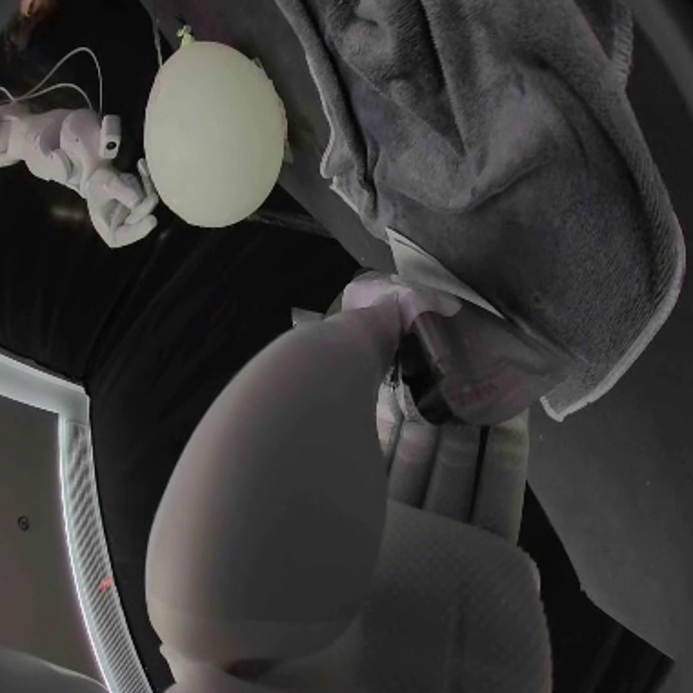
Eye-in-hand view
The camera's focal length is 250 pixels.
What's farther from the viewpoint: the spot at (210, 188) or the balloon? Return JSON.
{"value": "spot at (210, 188)"}
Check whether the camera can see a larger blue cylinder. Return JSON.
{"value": false}
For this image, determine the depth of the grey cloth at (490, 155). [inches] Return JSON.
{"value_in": 3.3}
